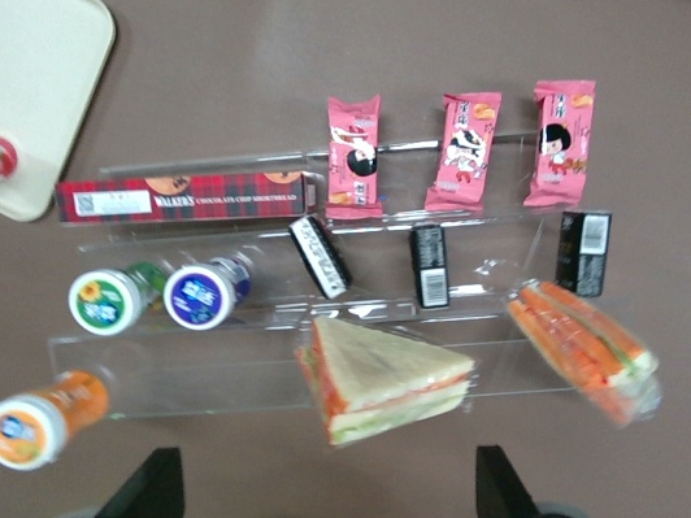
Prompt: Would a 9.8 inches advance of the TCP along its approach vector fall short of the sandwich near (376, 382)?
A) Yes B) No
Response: B)

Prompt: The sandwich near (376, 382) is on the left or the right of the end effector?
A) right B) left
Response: A)

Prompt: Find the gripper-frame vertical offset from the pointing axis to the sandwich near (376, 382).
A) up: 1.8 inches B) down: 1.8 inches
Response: B)

